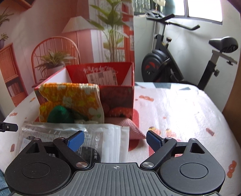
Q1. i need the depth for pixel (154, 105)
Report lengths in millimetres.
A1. ~407 mm.

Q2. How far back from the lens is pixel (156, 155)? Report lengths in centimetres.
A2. ~6.6 cm.

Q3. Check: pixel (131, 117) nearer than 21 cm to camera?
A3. No.

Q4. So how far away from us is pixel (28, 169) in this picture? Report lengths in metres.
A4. ~0.041 m.

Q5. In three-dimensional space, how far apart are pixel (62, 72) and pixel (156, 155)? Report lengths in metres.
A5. ~0.505 m.

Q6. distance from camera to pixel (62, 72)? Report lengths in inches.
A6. ~18.0 in.

